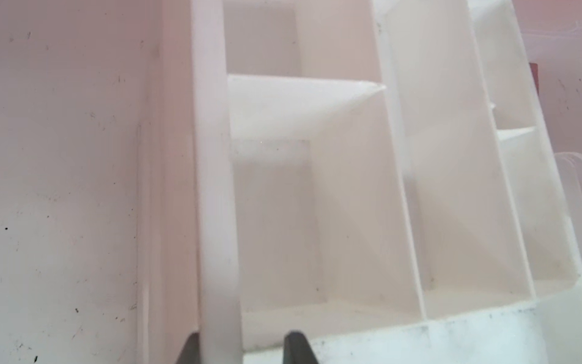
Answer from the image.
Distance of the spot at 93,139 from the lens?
32.6 cm.
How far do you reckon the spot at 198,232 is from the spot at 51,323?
27.2 cm.
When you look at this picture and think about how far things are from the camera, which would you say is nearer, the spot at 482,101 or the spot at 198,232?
The spot at 198,232.
